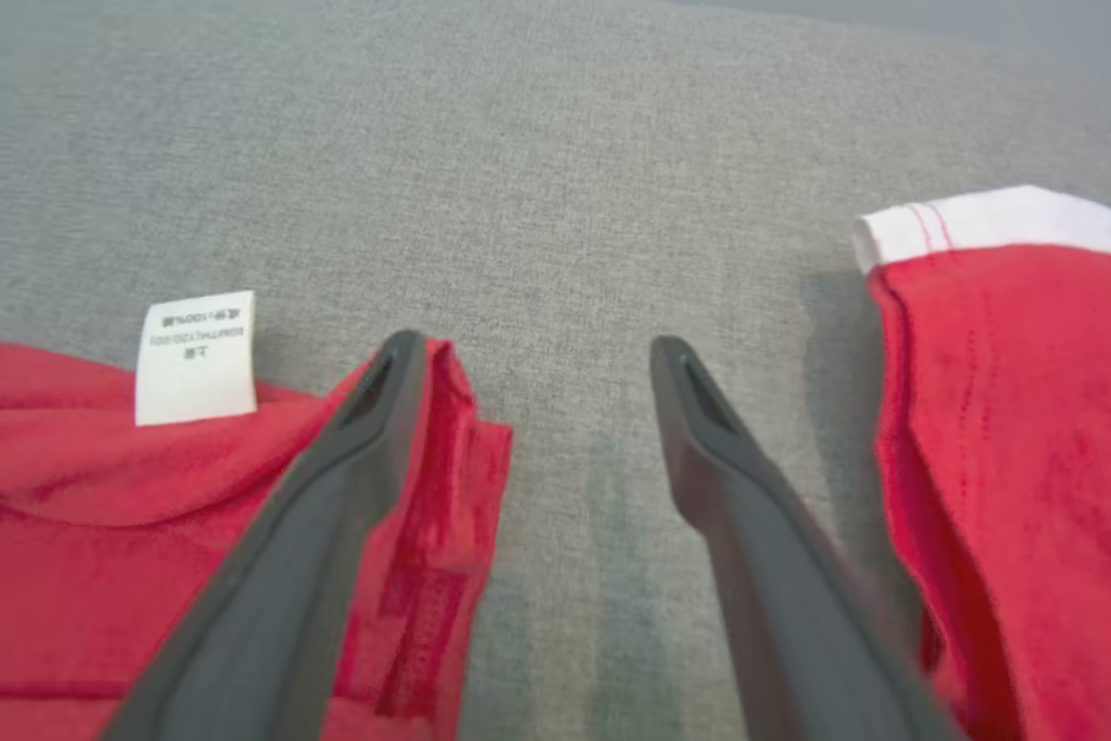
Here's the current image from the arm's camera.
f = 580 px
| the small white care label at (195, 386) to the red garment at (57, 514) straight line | 0.04 metres |
